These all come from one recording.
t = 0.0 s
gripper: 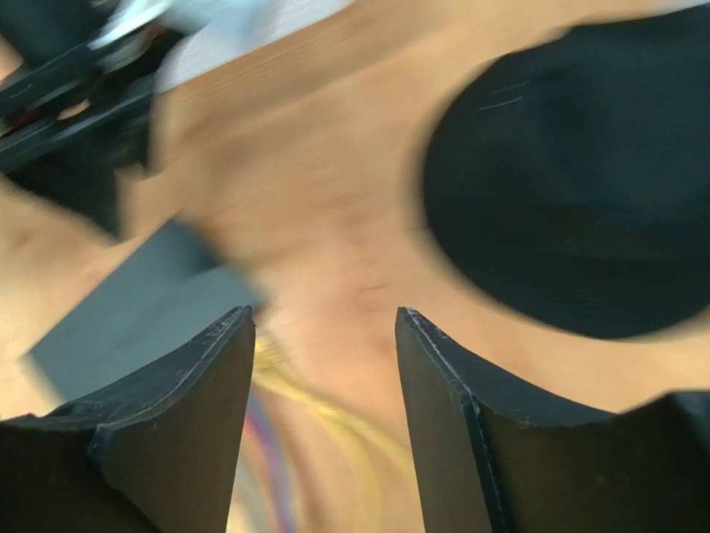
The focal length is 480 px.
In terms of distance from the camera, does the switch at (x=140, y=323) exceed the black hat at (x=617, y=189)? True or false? true
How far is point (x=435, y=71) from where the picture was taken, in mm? 397
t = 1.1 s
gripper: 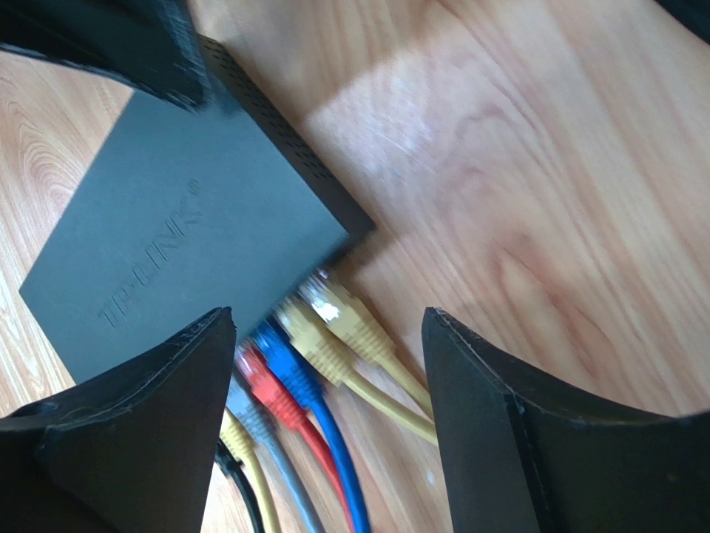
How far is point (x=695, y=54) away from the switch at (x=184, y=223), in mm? 165
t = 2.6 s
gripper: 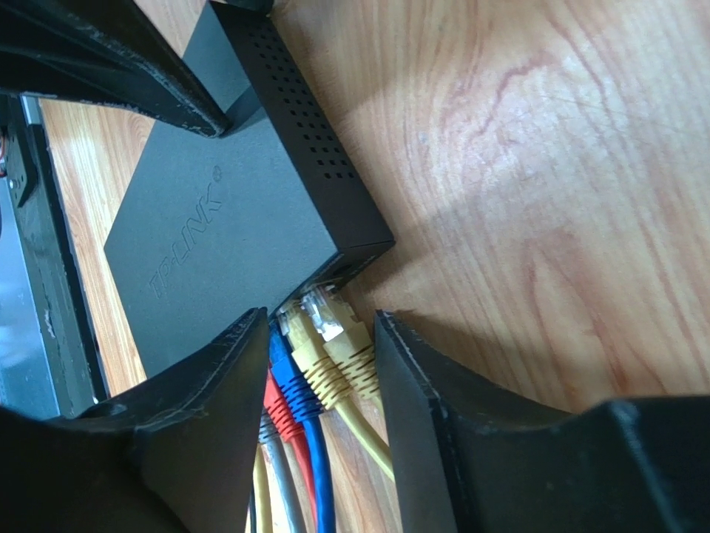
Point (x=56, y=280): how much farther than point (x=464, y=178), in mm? 294
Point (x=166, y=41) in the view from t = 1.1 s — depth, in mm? 125
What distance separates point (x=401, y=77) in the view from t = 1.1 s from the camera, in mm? 160
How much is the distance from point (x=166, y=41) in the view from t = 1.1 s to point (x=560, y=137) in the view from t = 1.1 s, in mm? 115
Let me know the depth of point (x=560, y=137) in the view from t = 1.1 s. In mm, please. 144
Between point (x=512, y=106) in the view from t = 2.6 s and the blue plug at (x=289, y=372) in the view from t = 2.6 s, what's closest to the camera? point (x=512, y=106) in the view from t = 2.6 s
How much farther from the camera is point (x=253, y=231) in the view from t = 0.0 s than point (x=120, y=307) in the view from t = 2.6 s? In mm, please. 54
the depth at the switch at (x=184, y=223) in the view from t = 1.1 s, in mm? 177
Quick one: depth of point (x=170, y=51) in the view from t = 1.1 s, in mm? 127
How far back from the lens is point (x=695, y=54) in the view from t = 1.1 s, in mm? 128
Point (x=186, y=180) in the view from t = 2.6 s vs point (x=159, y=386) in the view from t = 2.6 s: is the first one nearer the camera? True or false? false
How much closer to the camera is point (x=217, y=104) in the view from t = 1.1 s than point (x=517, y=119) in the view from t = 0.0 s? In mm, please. 124
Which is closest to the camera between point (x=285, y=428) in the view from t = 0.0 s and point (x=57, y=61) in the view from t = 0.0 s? point (x=57, y=61) in the view from t = 0.0 s
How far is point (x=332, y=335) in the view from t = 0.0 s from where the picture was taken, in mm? 356
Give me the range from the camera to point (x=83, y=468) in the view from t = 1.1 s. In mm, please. 60
